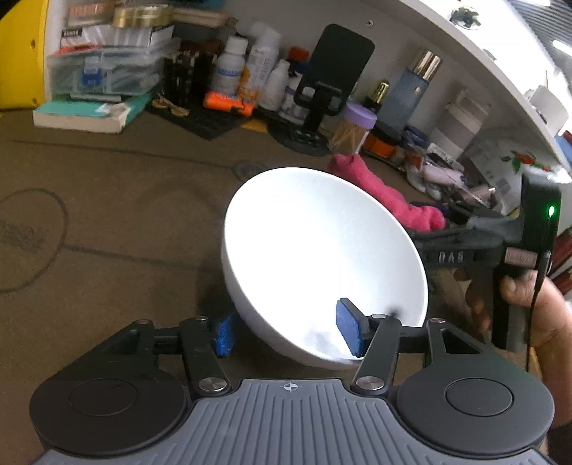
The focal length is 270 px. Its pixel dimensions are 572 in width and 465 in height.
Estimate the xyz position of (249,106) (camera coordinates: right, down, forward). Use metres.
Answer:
(-0.054, -0.172, 0.306)

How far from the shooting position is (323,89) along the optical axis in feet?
0.926

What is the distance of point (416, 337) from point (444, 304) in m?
0.205

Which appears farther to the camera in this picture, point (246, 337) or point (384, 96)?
point (384, 96)

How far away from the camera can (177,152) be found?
0.240 metres

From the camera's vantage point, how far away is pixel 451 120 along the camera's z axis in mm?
400

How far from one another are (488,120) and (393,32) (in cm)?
28.7

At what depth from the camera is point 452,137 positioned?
0.413 metres

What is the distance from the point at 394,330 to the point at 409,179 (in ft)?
1.149

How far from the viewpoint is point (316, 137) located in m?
0.329

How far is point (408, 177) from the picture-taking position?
38.1cm

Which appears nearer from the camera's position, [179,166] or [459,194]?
[179,166]

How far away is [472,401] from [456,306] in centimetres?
25.7

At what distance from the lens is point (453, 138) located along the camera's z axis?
413mm

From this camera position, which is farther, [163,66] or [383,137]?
[383,137]

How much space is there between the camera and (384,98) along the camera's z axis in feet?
1.264

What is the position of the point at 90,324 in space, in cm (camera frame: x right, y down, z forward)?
(-12.3, 5.1, 12.2)

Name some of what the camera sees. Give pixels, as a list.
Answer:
- towel (375, 193)
- white bowl (322, 250)
